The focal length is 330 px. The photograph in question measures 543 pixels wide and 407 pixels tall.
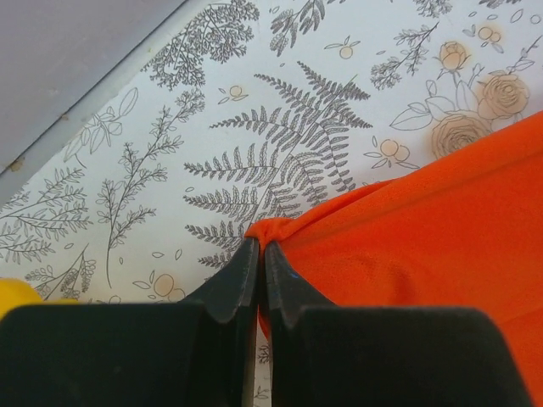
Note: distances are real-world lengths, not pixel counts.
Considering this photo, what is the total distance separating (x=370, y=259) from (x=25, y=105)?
222 mm

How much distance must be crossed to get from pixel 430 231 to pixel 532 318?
0.069 m

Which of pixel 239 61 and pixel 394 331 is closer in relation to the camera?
pixel 394 331

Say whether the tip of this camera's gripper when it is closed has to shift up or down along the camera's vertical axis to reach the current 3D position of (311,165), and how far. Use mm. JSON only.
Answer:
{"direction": "up", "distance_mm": 42}

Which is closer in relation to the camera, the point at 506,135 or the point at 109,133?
the point at 506,135

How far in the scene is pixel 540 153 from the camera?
168 millimetres

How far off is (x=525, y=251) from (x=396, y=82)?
11.8 centimetres

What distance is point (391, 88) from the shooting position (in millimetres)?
203

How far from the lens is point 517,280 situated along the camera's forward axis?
16.9 cm

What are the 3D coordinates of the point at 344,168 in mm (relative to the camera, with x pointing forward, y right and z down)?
(197, 47, -23)

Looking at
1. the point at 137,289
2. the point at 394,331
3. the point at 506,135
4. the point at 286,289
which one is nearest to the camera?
the point at 394,331

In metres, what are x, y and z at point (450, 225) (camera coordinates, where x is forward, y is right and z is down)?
(0.169, 0.095, 0.010)

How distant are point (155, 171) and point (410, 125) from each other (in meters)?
0.156

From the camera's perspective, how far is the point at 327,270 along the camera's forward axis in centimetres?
16.8

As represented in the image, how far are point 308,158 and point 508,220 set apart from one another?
0.360 feet

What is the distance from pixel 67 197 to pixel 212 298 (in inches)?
6.46

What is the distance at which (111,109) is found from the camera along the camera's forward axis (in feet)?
0.684

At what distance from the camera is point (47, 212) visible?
0.201 m

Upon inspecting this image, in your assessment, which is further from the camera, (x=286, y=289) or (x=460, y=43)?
(x=460, y=43)

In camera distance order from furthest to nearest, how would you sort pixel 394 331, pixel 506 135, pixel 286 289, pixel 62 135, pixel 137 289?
pixel 62 135
pixel 137 289
pixel 506 135
pixel 286 289
pixel 394 331

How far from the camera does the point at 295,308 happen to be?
7.5 centimetres

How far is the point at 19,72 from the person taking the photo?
0.603 feet

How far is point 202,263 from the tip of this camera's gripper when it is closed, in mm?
58

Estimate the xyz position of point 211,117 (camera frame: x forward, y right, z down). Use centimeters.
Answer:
(20.5, -3.3, -5.5)

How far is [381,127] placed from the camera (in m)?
0.200

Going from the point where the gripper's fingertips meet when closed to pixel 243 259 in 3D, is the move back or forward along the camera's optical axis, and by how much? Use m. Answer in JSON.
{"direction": "back", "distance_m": 0.035}

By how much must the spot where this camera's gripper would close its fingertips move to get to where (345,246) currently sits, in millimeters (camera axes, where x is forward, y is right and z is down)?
(19, 42, 2)
